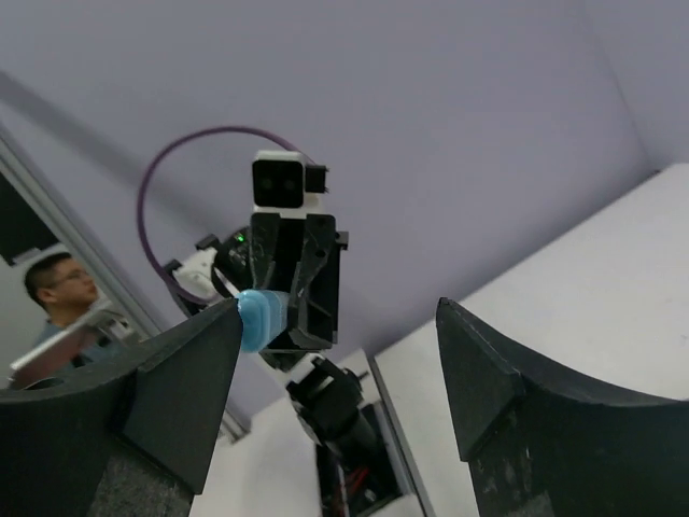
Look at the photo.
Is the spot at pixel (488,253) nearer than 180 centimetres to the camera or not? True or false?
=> true
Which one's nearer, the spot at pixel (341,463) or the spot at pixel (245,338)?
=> the spot at pixel (245,338)
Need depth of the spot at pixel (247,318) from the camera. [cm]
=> 16.3 centimetres
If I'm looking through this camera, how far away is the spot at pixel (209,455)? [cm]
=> 12.2 centimetres
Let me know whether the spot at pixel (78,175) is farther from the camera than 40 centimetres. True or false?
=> true
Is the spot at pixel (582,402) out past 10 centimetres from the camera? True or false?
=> false
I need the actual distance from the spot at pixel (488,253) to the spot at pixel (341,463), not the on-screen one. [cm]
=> 50.7 centimetres
